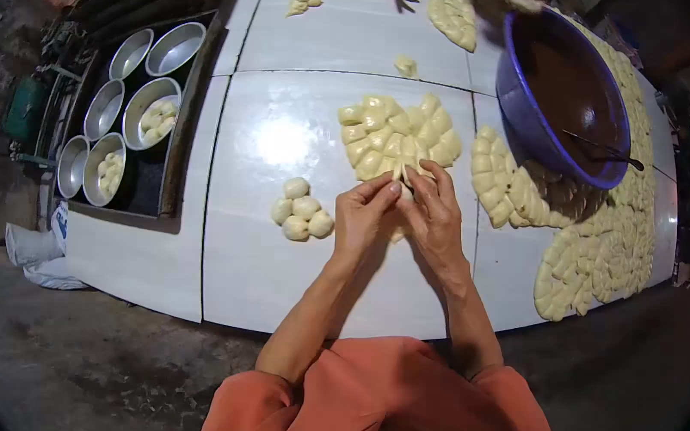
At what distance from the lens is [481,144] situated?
1.455 feet

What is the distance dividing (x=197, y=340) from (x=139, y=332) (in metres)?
0.289

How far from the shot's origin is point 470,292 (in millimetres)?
336

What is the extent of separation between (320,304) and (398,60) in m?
0.468

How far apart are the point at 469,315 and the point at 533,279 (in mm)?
260

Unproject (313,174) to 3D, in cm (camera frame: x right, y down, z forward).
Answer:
(-5.4, -7.0, 44.8)

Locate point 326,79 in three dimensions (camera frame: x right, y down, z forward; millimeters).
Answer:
(-35, -261, 462)

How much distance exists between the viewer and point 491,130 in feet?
1.475

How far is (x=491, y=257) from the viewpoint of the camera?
44.7cm

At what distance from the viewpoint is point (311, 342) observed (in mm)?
332

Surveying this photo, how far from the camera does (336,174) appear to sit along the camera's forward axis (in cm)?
45.1

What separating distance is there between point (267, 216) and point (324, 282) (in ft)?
0.586

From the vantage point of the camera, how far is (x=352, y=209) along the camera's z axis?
343 millimetres

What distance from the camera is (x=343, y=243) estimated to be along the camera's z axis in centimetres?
33.5

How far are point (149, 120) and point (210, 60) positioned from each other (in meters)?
0.182

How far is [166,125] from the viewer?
411 mm

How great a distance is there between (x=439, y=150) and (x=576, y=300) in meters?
0.531

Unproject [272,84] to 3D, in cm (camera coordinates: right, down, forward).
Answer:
(-14.2, -25.4, 45.6)
